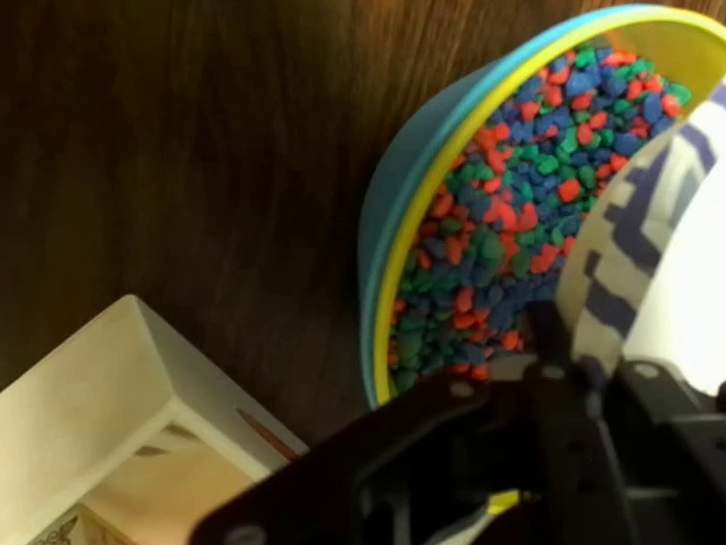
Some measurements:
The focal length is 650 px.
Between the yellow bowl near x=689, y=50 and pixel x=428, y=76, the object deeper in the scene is pixel x=428, y=76.
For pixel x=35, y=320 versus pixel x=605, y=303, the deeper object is pixel x=35, y=320.
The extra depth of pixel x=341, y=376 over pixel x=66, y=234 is three inches.
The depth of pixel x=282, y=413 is ten inches.
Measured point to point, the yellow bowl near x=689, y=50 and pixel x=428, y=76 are three inches apart.
